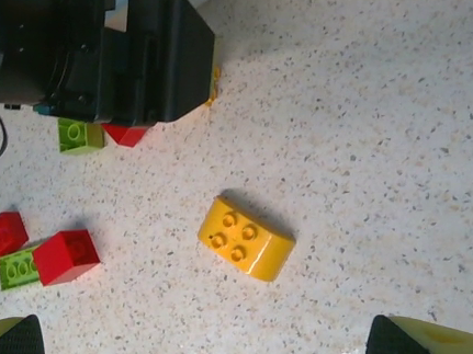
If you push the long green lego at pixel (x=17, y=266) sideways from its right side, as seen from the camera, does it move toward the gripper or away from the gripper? away from the gripper
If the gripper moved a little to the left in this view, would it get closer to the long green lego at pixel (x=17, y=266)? yes
